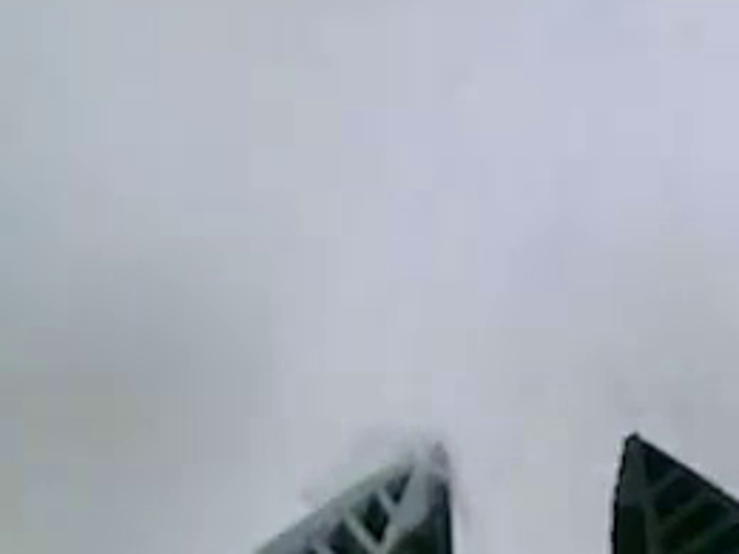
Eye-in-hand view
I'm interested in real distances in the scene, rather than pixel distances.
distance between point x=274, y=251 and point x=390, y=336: 0.032 m.
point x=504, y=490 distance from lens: 0.260 m.
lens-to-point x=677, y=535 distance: 0.115 m.
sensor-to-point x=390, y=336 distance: 0.274 m.
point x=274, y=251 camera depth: 0.283 m.
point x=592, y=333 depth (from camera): 0.268 m.
